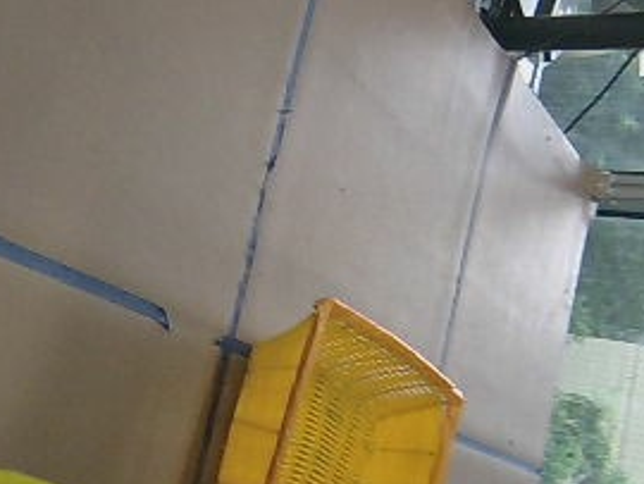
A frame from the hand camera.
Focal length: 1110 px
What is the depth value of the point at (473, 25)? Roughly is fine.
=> 45in
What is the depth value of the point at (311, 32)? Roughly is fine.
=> 34in
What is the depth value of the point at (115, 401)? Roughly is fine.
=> 27in
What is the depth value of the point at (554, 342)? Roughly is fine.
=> 59in
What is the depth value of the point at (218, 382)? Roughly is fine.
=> 31in
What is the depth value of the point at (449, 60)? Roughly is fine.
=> 43in
